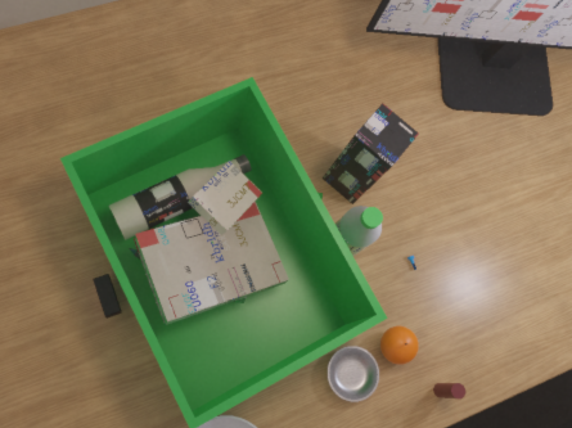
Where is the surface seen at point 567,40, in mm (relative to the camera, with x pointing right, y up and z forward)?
(482, 298, 1092)

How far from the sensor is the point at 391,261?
3.564 ft

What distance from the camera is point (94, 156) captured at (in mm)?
885

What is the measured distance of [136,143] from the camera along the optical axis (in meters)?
0.921

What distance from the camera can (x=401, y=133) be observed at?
0.919m

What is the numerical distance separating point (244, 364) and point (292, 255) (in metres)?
0.191

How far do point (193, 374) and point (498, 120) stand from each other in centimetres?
71.4

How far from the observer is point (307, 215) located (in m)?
0.962

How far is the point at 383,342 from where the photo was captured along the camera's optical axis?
101.3 centimetres

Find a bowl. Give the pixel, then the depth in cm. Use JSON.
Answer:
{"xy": [352, 373], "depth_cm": 102.4}

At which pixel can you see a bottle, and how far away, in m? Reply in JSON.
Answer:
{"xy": [165, 198], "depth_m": 0.982}

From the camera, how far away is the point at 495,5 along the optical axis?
0.988m

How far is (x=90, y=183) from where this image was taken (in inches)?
38.50

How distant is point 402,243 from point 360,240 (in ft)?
0.569

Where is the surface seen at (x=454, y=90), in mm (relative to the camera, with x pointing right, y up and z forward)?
(312, 229, 1180)

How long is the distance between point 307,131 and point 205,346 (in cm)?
40.7

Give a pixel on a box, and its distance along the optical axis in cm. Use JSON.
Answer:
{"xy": [370, 153], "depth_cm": 91.4}
